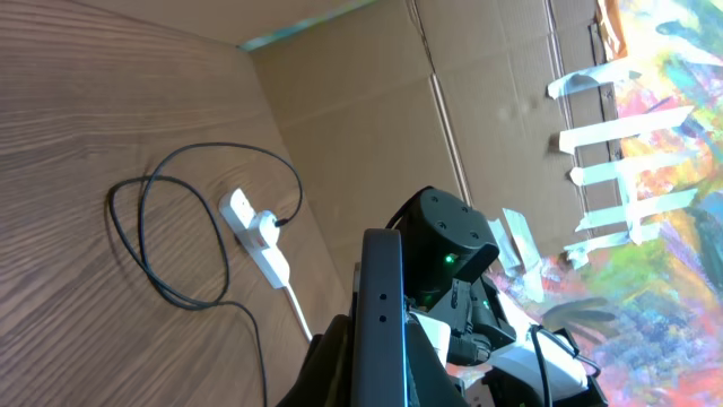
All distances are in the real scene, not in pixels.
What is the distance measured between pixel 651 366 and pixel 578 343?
0.253m

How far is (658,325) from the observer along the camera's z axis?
111.6 cm

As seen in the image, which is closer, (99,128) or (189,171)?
(99,128)

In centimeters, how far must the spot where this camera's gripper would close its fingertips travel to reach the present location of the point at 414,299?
17.7

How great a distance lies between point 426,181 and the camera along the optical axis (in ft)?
3.352

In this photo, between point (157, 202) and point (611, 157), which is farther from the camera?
point (611, 157)

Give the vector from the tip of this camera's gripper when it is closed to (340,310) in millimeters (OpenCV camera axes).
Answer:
(-62, 265, 943)

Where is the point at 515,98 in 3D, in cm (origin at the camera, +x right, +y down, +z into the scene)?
(39.3, -27.2, 94.0)

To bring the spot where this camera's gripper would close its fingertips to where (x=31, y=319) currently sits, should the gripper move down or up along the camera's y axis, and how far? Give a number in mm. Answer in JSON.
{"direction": "down", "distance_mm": 56}

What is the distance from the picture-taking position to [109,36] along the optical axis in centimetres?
46.2

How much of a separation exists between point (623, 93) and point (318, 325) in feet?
3.107

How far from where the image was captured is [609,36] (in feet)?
2.893

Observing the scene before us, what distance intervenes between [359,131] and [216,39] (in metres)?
0.404

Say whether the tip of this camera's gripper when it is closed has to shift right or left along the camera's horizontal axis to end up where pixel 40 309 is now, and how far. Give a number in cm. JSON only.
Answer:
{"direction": "left", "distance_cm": 25.7}

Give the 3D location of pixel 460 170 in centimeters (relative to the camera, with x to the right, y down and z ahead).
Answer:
(26.7, -9.4, 100.5)

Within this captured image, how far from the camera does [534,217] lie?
1037mm

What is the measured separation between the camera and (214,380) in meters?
0.458

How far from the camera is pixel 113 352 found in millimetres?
339

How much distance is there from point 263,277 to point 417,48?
2.172 feet

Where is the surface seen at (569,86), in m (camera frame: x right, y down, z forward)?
(0.525, -0.299, 0.923)

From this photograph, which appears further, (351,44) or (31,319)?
(351,44)

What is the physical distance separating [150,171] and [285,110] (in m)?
0.567

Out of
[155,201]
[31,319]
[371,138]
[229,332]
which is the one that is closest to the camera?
[31,319]

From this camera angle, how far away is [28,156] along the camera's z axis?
319 millimetres

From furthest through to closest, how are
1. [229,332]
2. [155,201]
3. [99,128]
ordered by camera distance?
[229,332]
[155,201]
[99,128]

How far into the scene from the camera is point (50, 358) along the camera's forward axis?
286mm
